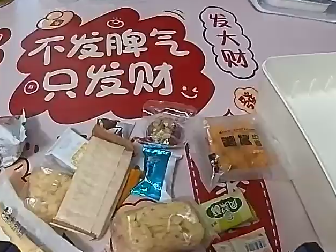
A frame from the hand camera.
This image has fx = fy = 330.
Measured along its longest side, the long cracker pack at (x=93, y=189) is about 13 cm.
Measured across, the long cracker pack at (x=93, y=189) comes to 6 cm.
